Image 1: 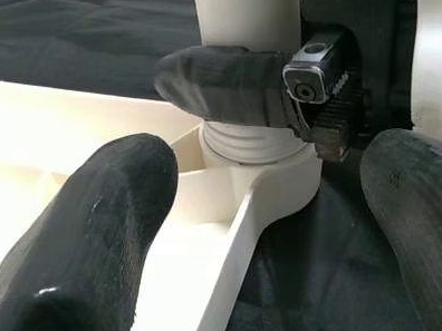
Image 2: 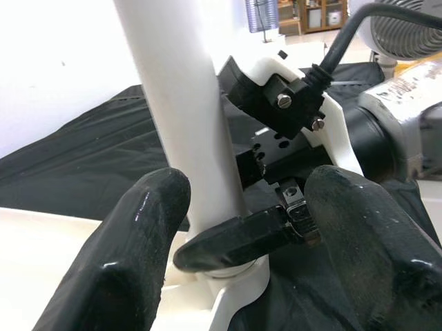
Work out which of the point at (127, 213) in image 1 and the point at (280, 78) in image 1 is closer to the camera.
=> the point at (127, 213) in image 1
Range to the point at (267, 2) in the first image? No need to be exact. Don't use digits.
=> fourteen centimetres
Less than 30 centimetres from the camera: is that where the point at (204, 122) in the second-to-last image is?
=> yes
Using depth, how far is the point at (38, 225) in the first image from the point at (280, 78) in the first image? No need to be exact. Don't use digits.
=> eight centimetres
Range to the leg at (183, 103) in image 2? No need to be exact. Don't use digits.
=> thirteen centimetres
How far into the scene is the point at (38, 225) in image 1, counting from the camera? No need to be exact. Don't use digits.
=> seven centimetres
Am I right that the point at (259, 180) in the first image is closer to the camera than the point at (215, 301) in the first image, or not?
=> no
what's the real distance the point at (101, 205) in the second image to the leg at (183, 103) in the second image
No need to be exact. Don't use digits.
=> twenty-two centimetres
